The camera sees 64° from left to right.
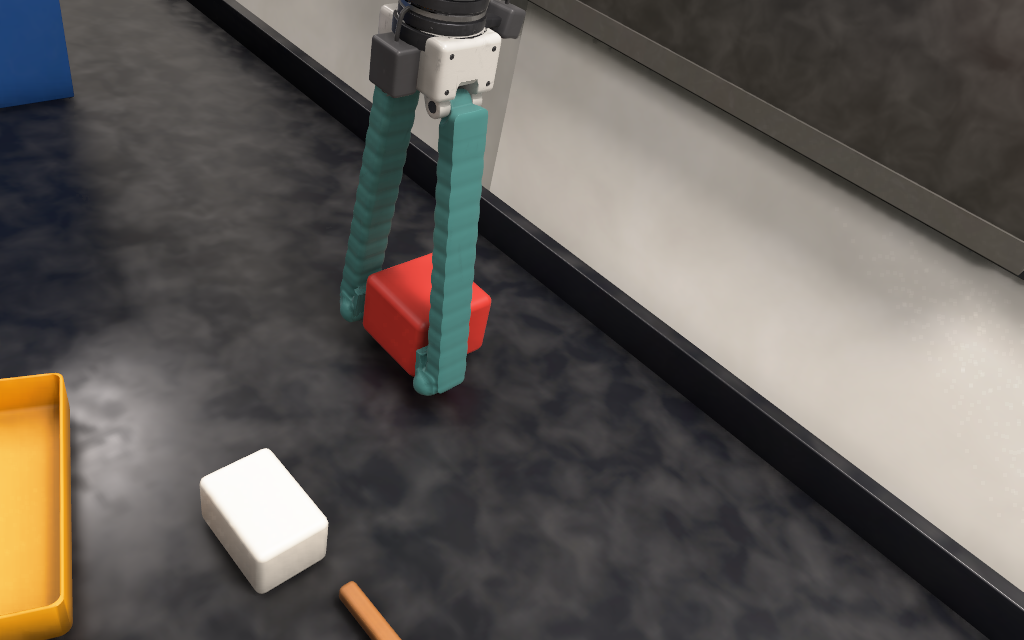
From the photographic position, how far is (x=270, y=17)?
112.15 inches

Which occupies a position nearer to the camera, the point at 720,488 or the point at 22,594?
the point at 22,594

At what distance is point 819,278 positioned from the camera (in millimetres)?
1574

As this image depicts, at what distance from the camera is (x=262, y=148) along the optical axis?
1074 millimetres

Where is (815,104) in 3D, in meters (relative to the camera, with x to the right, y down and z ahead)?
(0.505, -0.359, 1.359)

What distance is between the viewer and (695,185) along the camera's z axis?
5.604ft

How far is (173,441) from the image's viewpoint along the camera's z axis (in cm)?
69.4

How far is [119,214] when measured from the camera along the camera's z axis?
91.2cm

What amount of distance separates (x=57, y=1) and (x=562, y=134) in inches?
45.39

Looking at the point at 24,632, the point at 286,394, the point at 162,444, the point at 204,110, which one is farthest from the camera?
the point at 204,110

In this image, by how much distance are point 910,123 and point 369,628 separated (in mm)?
1118

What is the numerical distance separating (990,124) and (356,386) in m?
0.994

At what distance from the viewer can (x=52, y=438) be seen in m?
0.669

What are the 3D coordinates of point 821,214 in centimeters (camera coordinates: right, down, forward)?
(57.9, -19.7, 152.7)

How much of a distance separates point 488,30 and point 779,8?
0.935m

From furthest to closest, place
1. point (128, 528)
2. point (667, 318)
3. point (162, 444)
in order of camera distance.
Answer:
point (667, 318)
point (162, 444)
point (128, 528)

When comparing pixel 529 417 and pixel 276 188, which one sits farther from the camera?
pixel 276 188

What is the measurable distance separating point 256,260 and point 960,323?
1175 millimetres

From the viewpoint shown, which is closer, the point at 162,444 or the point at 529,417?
the point at 162,444

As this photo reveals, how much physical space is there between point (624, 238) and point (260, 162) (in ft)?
3.393

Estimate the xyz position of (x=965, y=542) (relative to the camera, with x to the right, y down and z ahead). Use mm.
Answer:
(855, 420, 1539)

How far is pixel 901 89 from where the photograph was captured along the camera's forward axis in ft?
4.112

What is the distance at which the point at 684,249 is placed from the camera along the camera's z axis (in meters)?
1.785
